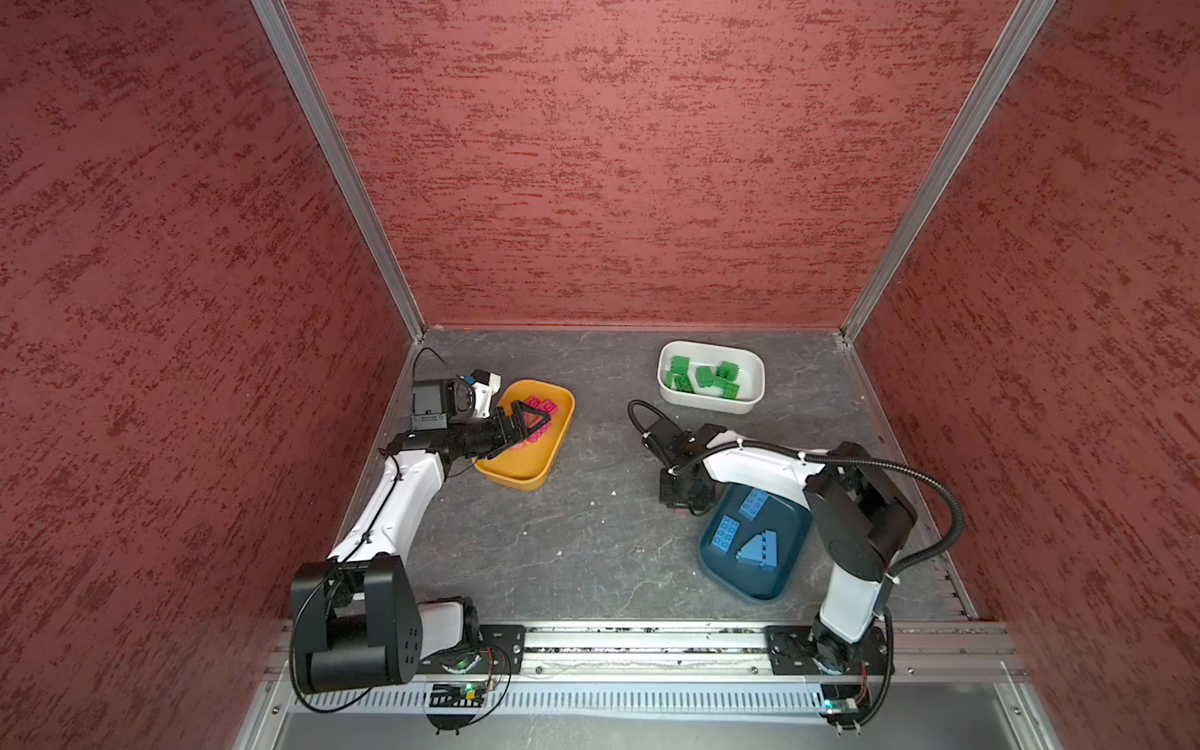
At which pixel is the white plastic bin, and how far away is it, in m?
(751, 380), 1.132 m
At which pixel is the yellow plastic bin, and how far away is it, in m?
(538, 459), 1.002 m
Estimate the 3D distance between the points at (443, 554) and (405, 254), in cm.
70.4
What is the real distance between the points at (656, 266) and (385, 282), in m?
0.68
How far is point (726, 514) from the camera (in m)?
0.90
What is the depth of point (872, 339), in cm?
119.7
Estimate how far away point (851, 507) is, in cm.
48.7
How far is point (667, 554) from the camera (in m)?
0.86
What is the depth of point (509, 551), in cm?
86.3
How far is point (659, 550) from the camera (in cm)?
86.5
